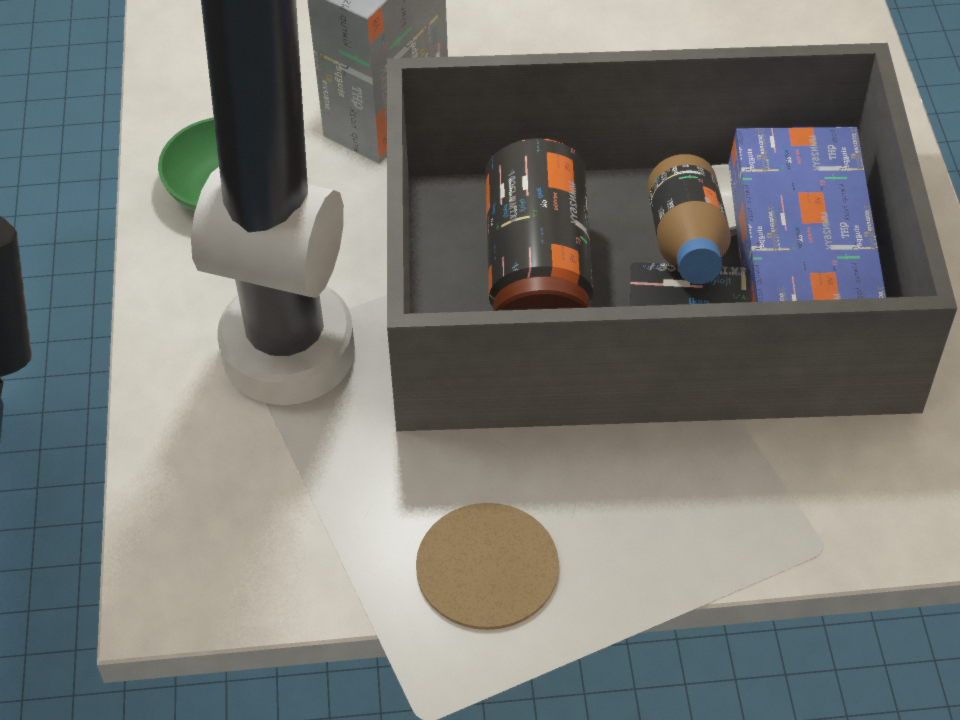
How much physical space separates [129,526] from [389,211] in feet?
0.93

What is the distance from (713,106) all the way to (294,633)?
20.61 inches

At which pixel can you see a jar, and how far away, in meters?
[538,227], 1.214 meters

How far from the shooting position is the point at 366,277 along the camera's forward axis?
1.32m

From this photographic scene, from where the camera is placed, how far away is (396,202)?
1.20 metres

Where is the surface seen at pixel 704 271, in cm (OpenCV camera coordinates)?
(15.6, -6.2, 118.9)

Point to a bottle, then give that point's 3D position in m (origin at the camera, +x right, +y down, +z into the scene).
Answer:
(689,216), at (0.147, -0.101, 1.196)

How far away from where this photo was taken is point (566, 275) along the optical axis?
47.31 inches

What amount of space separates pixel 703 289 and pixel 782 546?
0.19 metres

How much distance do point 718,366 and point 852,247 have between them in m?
0.14

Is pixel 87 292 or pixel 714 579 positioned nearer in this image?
pixel 714 579

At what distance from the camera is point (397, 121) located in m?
1.25

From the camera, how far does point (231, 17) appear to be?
1.01 meters

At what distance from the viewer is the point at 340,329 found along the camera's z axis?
4.071ft

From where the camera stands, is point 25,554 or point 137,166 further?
point 25,554

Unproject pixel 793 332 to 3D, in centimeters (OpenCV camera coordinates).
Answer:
(21.2, -1.9, 115.2)

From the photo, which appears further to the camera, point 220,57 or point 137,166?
point 137,166

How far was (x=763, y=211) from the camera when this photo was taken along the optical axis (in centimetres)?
123.8

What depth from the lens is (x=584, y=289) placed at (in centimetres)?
121.5
